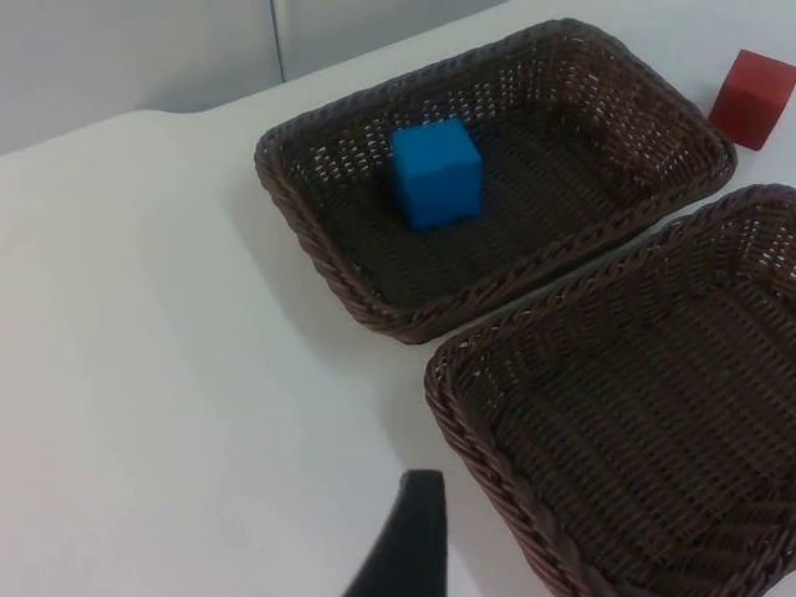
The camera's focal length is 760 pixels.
Operator: If the blue cube located at (x=438, y=167) and the red cube located at (x=755, y=92) were swept leftward together in the camera's view, which of the blue cube located at (x=438, y=167) or the red cube located at (x=755, y=92) would be at the back, liable to be bumped from behind?
Robot: The red cube.
Operator: Suppose something hits the red cube located at (x=755, y=92) on the side next to the blue cube located at (x=438, y=167). Does the red cube located at (x=755, y=92) move left or right in the image?
Robot: Right.
